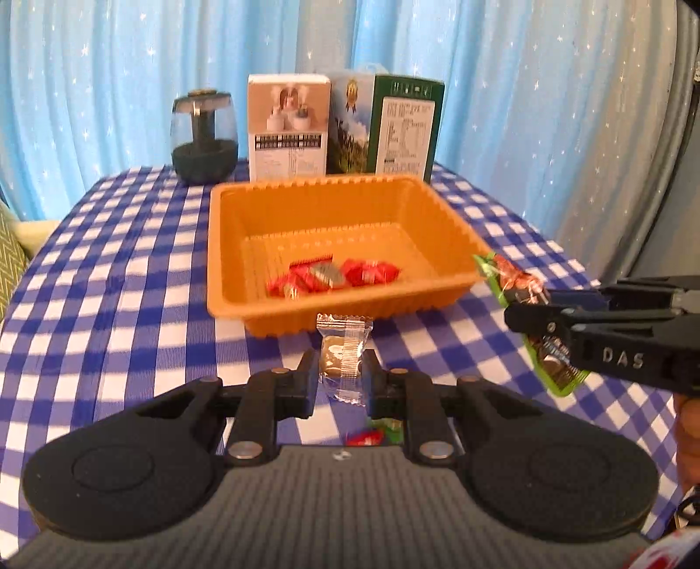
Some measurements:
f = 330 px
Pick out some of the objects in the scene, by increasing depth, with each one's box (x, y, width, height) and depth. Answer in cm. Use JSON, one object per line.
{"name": "red wrapped candy", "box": [493, 254, 57, 50], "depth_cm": 19.5}
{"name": "red wrapped candy", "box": [346, 429, 38, 17], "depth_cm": 20.6}
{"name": "blue checkered tablecloth", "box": [0, 165, 680, 391], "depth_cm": 28.0}
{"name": "red wrapped candy", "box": [290, 256, 58, 36], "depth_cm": 31.0}
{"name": "red wrapped candy", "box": [267, 273, 42, 26], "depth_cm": 31.1}
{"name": "red wrapped candy", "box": [340, 259, 60, 28], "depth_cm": 33.2}
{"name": "orange plastic basket", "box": [207, 176, 282, 161], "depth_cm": 39.7}
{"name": "green cardboard box", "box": [325, 70, 119, 112], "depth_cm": 44.5}
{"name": "dark green humidifier", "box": [171, 89, 67, 96], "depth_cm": 51.9}

